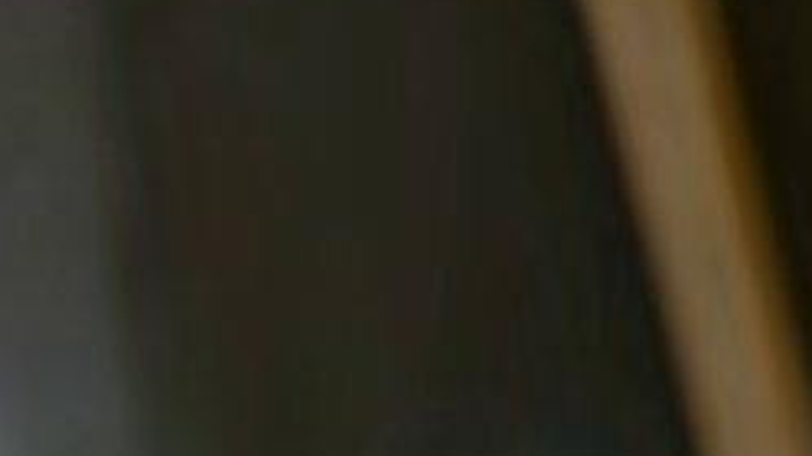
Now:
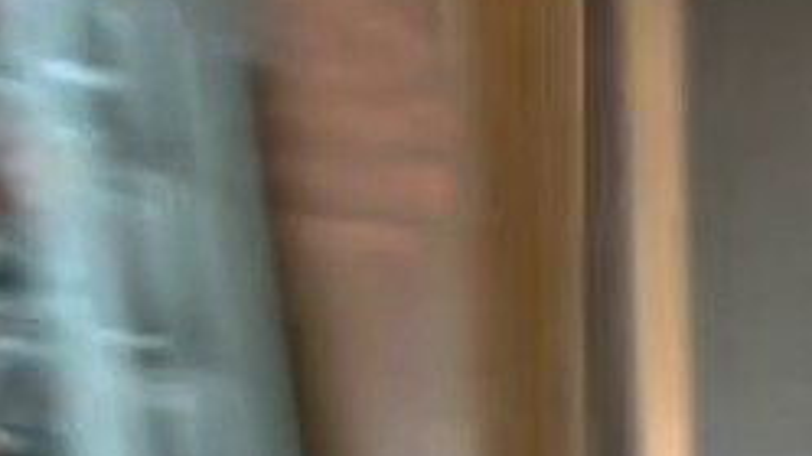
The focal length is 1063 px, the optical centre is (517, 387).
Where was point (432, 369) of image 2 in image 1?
out of view
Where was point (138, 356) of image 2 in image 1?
out of view
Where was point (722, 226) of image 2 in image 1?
out of view
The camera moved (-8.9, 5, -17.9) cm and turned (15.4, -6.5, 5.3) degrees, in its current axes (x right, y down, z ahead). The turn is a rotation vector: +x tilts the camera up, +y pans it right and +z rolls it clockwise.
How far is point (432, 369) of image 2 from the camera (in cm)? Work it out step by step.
Match in image 1: out of view, so can't triangulate
Estimated depth ≈ 27.6 cm
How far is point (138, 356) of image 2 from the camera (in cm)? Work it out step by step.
Match in image 1: out of view, so can't triangulate
Estimated depth ≈ 19.0 cm
